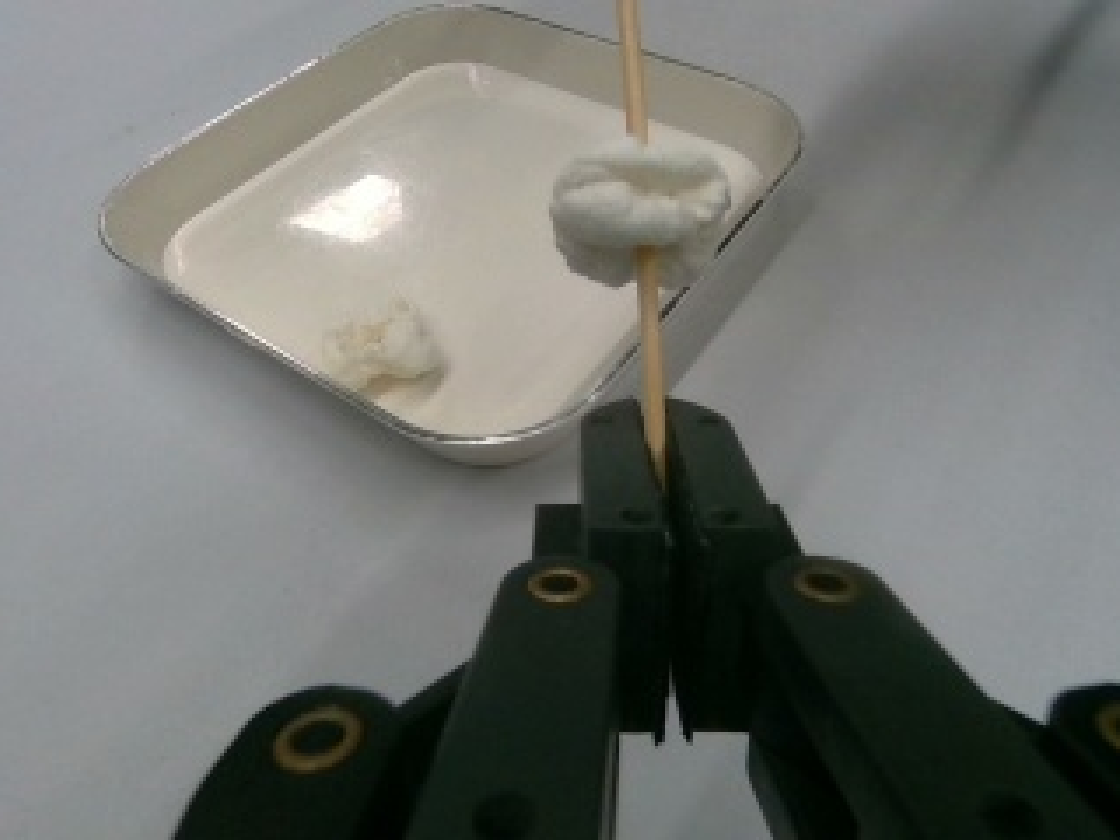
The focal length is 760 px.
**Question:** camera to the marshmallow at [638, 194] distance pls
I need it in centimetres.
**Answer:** I'd estimate 9.8 centimetres.

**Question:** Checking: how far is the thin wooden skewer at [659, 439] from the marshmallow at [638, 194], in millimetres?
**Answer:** ~32 millimetres

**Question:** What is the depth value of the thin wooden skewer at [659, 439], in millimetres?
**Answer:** That's 92 millimetres.

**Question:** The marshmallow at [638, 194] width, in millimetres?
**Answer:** Approximately 22 millimetres.

